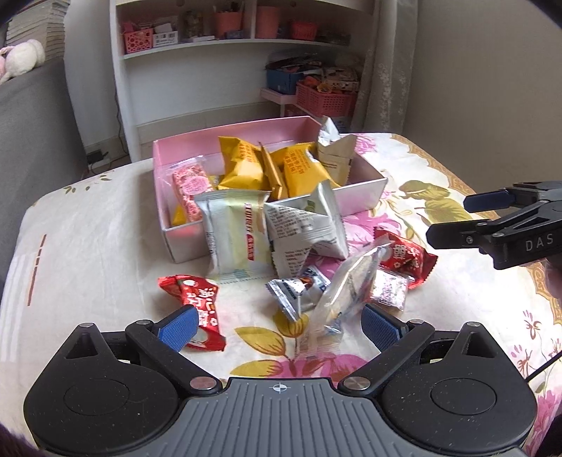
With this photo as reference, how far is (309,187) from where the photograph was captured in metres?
0.28

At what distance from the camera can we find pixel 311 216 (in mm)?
215

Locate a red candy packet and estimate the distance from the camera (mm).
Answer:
(207,302), 190 mm

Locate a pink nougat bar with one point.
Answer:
(190, 186)

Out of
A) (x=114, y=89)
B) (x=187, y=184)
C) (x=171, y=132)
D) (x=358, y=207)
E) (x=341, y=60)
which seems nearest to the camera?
(x=187, y=184)

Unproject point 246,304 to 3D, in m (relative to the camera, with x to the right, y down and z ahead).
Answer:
(-0.030, 0.053, 0.221)

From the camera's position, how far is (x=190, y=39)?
2.296ft

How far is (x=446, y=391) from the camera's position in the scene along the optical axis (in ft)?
0.16

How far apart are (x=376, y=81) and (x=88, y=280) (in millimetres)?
962

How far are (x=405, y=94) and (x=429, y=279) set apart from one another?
911mm

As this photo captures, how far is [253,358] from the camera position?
0.19 metres

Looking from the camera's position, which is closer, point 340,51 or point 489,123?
point 489,123

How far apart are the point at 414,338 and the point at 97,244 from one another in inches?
12.08

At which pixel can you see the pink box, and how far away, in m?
[362, 190], 0.282 m

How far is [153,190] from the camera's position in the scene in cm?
31.5

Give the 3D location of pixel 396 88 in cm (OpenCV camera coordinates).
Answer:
(42.6, -57.6, 78.3)

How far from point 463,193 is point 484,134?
1.713 feet

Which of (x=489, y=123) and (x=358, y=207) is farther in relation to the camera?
(x=489, y=123)

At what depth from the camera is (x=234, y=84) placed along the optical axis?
1.06 metres

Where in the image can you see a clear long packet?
(348,292)

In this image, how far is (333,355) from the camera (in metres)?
0.19
